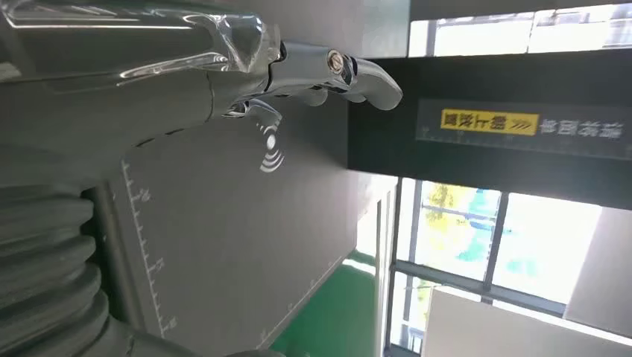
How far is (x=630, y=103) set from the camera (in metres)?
0.29

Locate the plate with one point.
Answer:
[224, 224]

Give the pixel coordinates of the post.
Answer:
[485,126]
